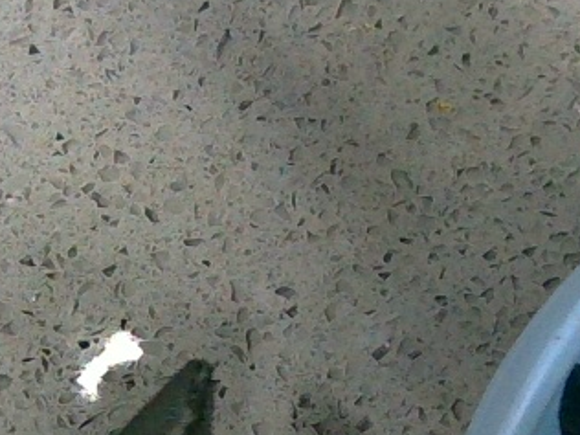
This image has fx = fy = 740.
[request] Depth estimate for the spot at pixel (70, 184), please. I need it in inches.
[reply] Somewhere near 4.7 inches.
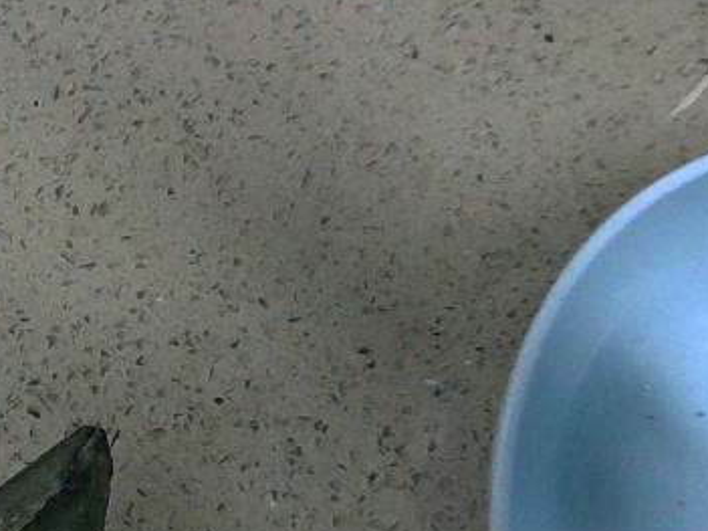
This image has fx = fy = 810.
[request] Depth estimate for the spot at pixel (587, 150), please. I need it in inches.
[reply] Somewhere near 7.8 inches.
